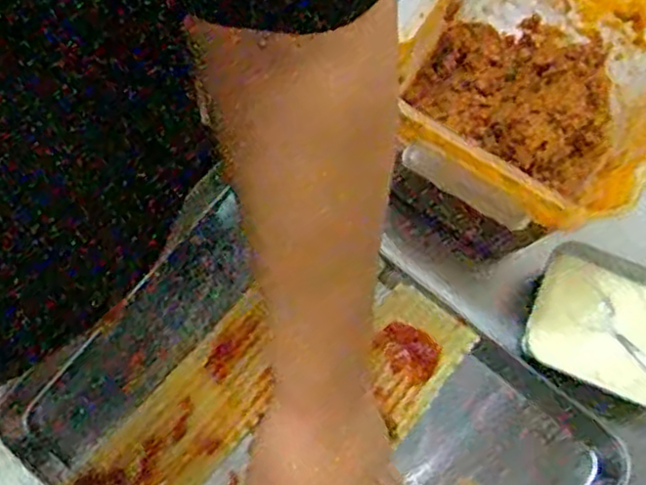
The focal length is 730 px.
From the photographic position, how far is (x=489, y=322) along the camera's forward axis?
0.593 metres

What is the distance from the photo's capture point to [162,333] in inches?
19.88

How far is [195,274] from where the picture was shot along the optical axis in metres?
0.495

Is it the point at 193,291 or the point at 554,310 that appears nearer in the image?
the point at 193,291

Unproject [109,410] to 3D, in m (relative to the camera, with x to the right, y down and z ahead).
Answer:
(-0.152, 0.120, 0.512)

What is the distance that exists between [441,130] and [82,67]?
0.740ft

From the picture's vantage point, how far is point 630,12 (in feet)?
1.693

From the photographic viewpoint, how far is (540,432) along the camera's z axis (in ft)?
1.907

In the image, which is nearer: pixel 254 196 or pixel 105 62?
pixel 105 62

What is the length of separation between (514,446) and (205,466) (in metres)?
0.240

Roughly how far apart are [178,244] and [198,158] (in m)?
0.063

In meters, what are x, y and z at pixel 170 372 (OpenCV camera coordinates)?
(-0.109, 0.093, 0.515)

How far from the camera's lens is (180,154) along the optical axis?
0.466 meters

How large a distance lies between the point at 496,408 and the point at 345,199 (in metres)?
0.230

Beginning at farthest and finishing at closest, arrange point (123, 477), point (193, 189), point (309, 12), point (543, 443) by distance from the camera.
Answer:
1. point (543, 443)
2. point (123, 477)
3. point (193, 189)
4. point (309, 12)

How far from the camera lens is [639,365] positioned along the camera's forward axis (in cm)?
57.4

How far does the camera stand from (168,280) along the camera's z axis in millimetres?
495

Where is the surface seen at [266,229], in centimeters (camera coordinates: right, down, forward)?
(-3.9, -0.9, 49.0)

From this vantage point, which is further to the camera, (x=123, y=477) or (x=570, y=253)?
(x=570, y=253)

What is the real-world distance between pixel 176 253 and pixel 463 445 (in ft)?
0.915

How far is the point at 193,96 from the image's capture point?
446 mm

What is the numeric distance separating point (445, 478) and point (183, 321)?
0.247m

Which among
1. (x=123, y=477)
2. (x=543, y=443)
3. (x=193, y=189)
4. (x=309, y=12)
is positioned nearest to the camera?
(x=309, y=12)
